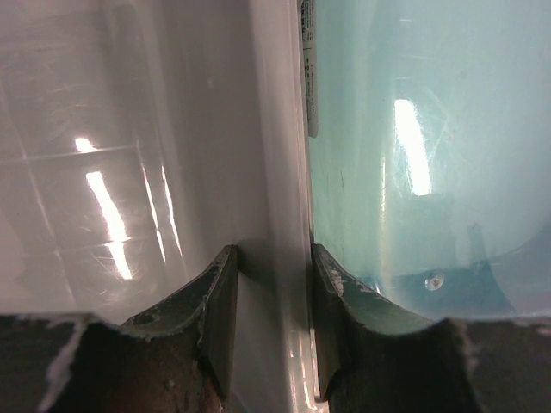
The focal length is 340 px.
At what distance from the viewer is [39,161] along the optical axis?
0.156 m

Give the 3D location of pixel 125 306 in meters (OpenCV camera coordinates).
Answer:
(-0.091, 0.059, 0.195)

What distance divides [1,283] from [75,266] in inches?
1.44

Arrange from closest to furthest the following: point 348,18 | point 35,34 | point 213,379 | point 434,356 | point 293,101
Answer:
point 434,356
point 213,379
point 293,101
point 35,34
point 348,18

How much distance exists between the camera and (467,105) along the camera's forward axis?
0.636 feet

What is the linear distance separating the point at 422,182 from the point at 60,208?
7.91 inches

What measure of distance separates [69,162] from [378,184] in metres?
0.164

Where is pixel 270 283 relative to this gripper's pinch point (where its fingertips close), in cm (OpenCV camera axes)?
(-0.1, 0.9, -2.6)

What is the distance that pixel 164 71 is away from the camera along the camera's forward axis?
0.487 feet

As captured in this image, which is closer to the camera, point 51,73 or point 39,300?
point 51,73

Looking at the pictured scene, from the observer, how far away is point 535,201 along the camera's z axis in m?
0.220

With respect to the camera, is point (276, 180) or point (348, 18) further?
point (348, 18)

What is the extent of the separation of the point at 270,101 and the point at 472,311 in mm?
218

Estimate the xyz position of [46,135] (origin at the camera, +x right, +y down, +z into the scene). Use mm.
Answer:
(-108, -32, 153)

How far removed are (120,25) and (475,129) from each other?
0.197 m

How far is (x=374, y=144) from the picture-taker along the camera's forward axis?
0.190 meters

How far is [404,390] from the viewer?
51 millimetres

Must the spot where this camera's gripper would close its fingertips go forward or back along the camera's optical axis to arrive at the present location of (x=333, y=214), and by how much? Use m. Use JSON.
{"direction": "forward", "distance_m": 0.049}

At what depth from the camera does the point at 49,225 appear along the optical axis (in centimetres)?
17.0

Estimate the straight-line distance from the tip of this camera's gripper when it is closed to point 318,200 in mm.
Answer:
55

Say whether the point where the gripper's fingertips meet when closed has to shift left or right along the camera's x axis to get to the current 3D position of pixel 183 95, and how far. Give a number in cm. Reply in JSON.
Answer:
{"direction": "left", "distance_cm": 3.9}

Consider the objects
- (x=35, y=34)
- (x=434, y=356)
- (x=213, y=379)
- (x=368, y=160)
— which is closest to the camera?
(x=434, y=356)

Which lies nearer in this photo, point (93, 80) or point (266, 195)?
point (266, 195)

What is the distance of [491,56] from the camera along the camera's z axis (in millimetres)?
187

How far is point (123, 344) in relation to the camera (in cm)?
4.3

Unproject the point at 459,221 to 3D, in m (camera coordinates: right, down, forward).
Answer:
(0.116, 0.010, 0.217)

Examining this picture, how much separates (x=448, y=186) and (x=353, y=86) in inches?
3.51
